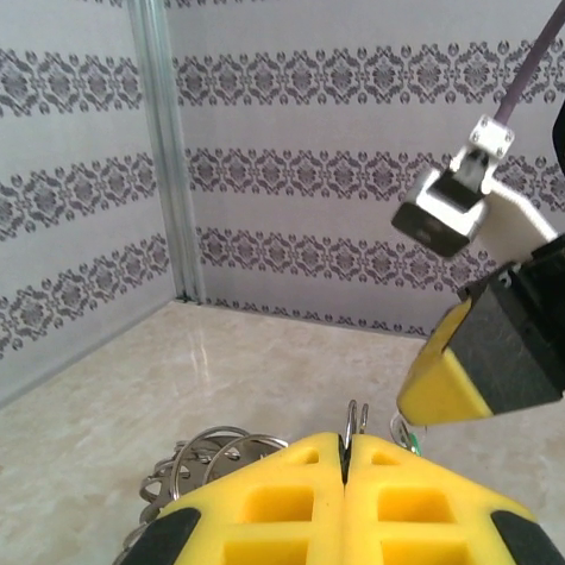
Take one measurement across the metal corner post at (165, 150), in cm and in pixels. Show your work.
Physical span ~ 4.9 cm
Edges: (152, 153), (183, 148)
Apparent span = sqrt((183 - 152)**2 + (153 - 148)**2) = 31 px
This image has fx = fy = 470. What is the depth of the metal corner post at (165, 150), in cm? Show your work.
Distance = focal length * physical span / apparent span = 470 * 4.9 / 31 = 74.3 cm
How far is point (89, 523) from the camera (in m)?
0.377
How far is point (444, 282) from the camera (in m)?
0.702
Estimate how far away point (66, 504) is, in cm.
39.6
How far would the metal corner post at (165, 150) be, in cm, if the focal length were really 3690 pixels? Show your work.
Distance = focal length * physical span / apparent span = 3690 * 4.9 / 31 = 583.3 cm
